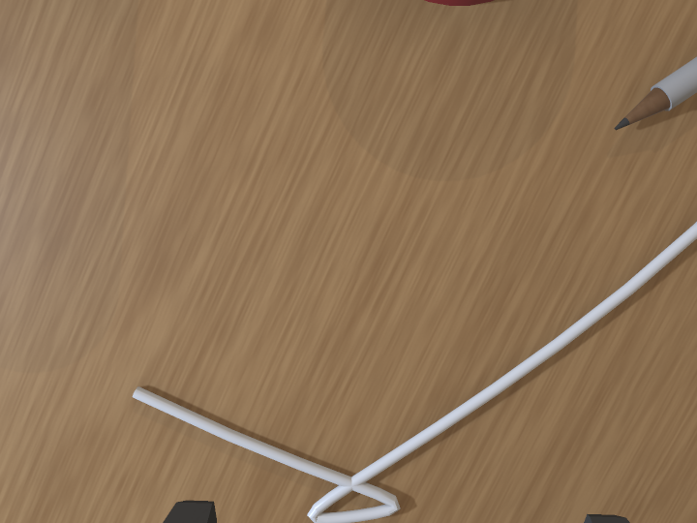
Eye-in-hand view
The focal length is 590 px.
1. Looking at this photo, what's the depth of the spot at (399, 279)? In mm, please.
298 millimeters
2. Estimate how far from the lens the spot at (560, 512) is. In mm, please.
315 millimeters
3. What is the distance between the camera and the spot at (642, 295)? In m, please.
0.300 meters
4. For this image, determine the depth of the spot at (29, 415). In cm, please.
30.6 centimeters
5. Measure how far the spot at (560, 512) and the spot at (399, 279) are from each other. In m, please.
0.153 meters
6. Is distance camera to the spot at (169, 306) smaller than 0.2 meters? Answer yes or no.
no
